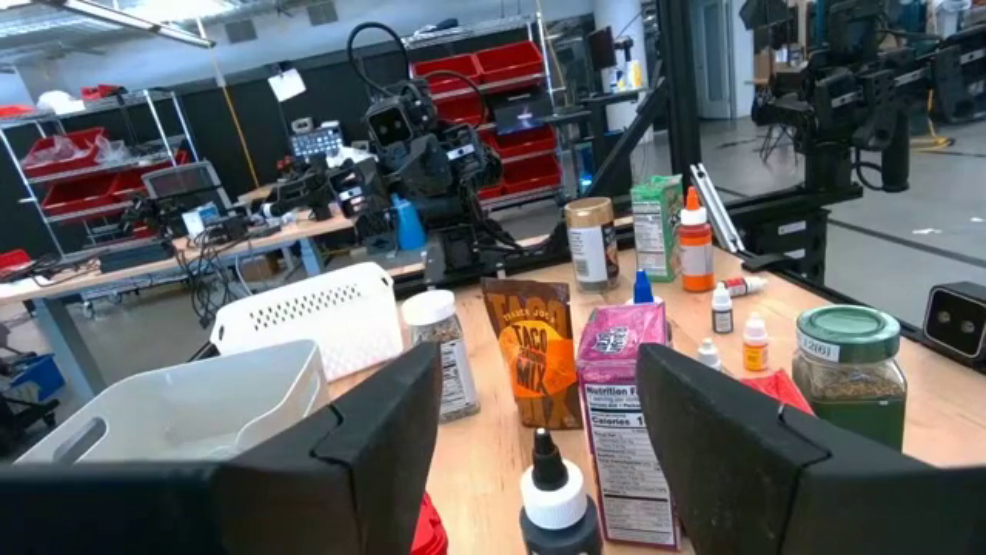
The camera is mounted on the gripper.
### Is the pink box located at (x=627, y=326) on the left or right of the gripper as seen in the photo? Return JSON.
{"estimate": "right"}

### Work out how far the pink box located at (x=627, y=326) is from the camera's viewpoint. [inches] Return JSON.
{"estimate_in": 11.3}

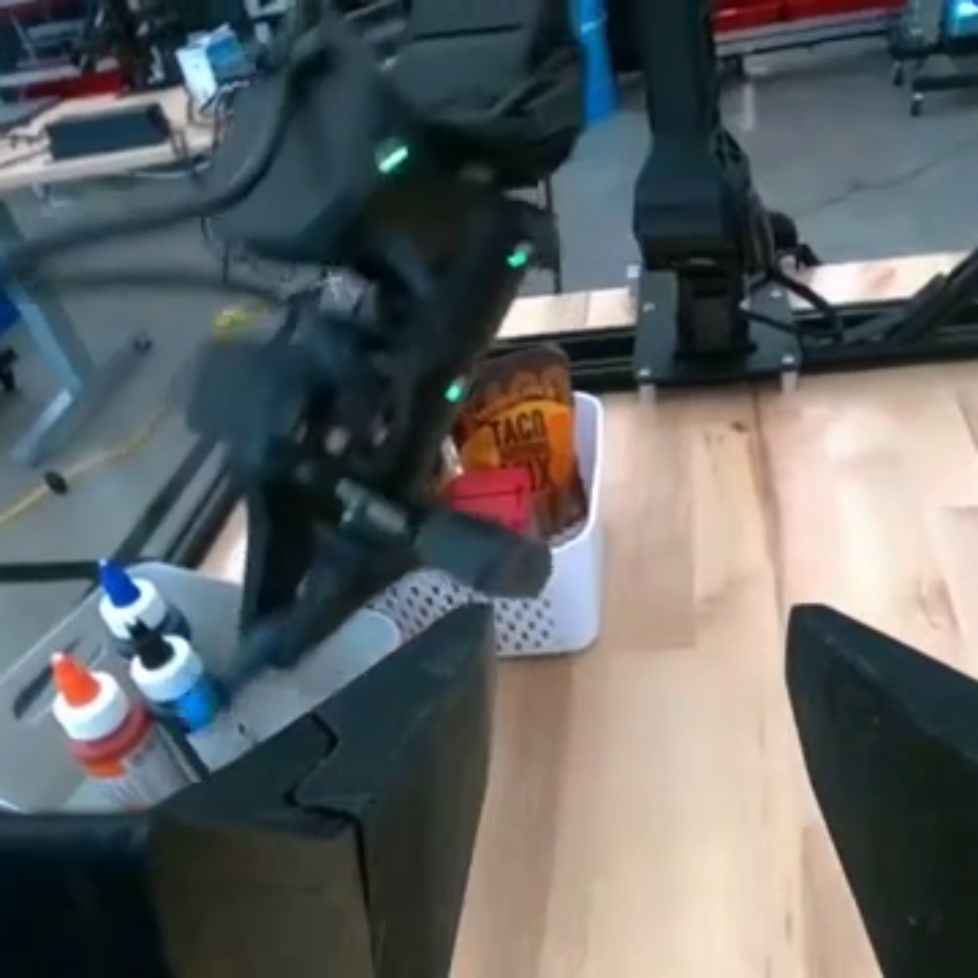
### Is the white slotted bin located at (x=544, y=626) on the left or right of the gripper as seen in the photo? Return JSON.
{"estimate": "left"}

### Work out how far the white slotted bin located at (x=544, y=626) is from the camera's viewpoint. [inches] Return JSON.
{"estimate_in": 18.6}

